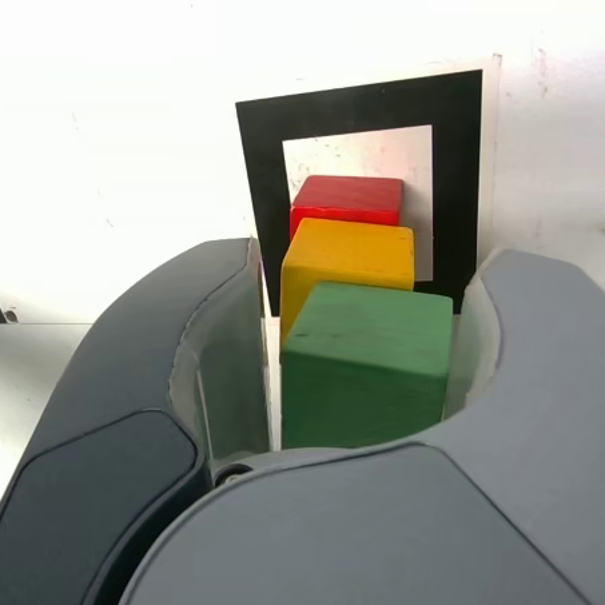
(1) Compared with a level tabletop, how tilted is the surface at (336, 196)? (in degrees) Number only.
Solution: 89
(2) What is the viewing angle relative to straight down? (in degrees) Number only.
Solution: 32
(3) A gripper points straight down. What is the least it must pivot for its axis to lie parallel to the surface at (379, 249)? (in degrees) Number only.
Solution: 1
